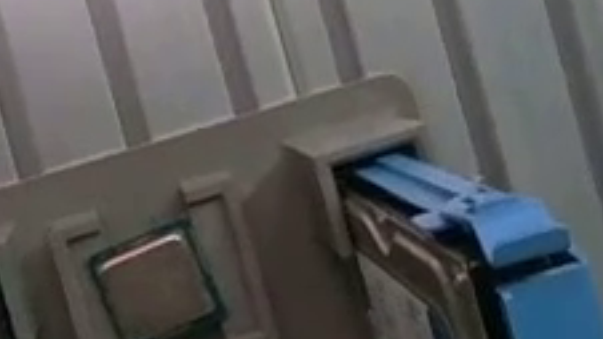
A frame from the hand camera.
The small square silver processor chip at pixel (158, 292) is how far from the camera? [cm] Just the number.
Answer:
35.5
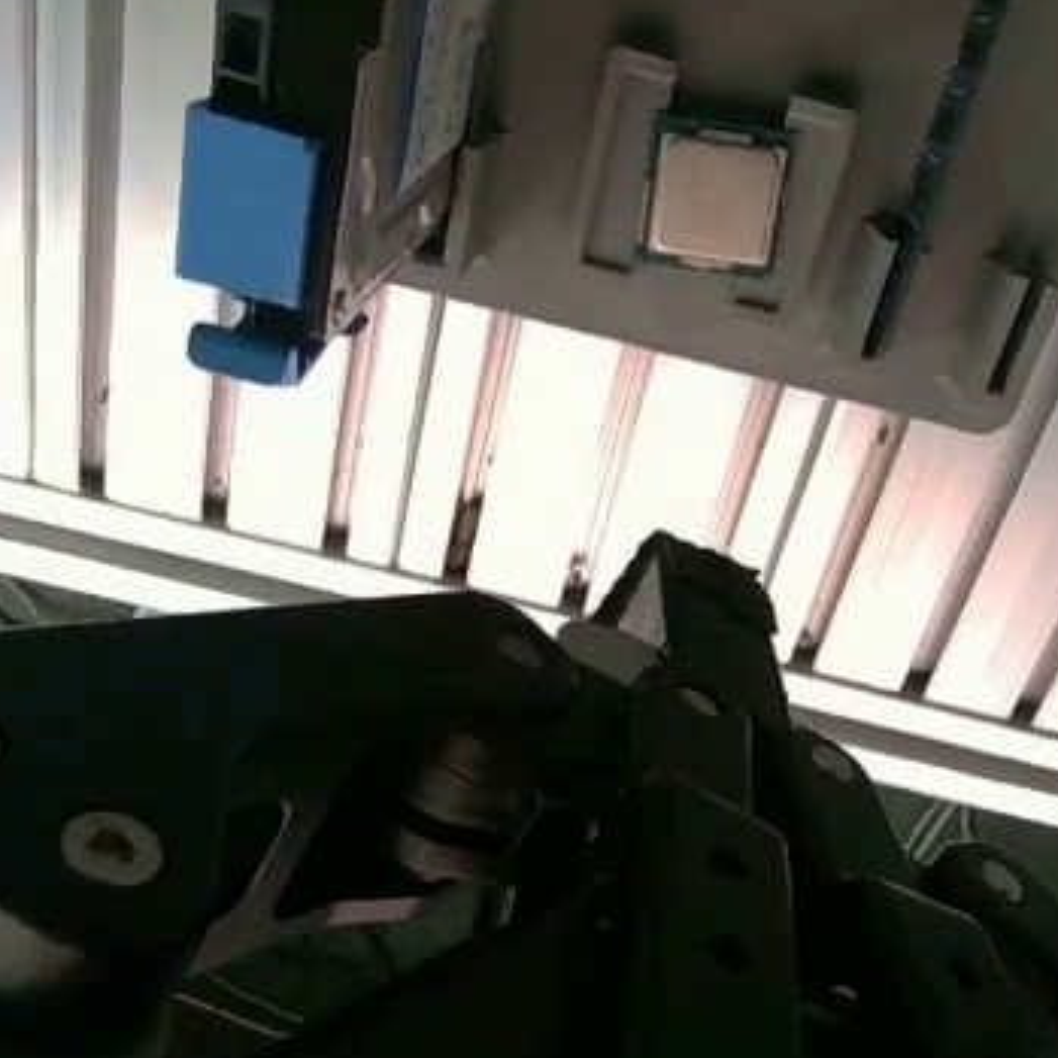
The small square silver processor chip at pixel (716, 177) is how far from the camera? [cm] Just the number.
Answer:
31.1
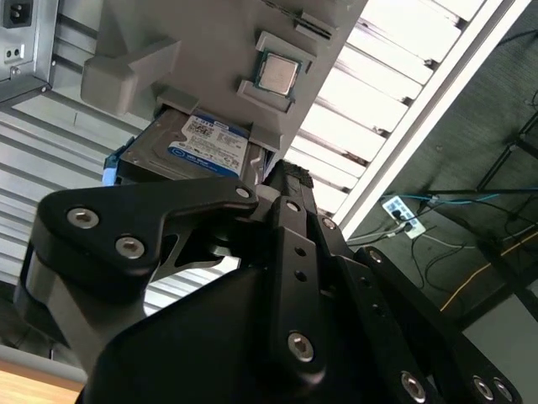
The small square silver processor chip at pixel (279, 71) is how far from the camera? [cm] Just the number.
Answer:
31.6
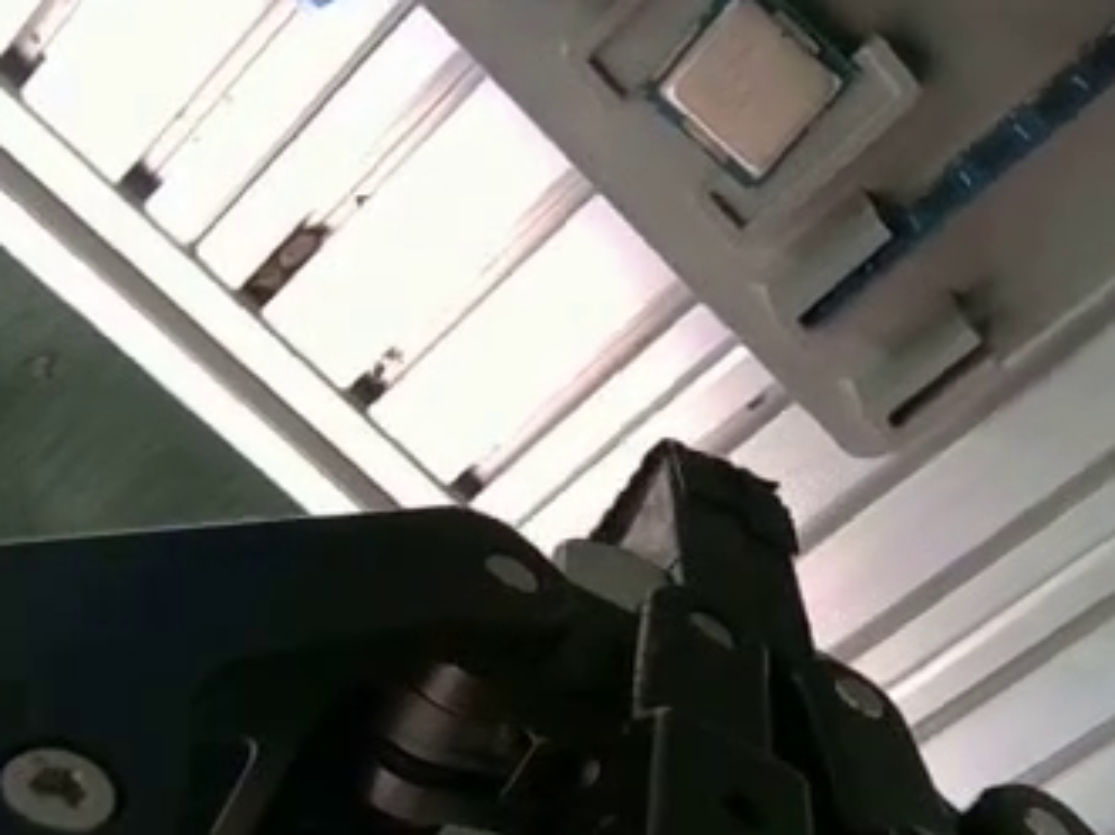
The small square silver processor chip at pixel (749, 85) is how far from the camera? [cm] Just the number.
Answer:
31.4
